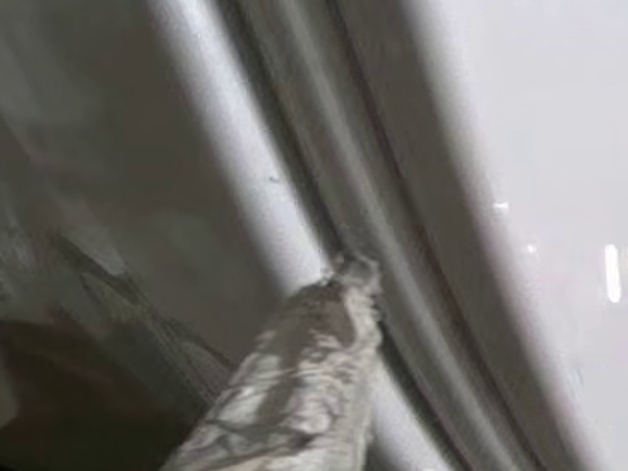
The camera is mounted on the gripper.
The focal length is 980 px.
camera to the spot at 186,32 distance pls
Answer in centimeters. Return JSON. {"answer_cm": 16.2}
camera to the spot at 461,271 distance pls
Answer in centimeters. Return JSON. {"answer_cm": 17.1}
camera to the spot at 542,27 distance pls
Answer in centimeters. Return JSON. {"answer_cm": 17.6}
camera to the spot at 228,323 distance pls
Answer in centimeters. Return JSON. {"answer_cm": 19.7}
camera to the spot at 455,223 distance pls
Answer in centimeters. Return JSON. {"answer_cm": 16.7}
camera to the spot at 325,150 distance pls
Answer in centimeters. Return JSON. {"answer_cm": 16.9}
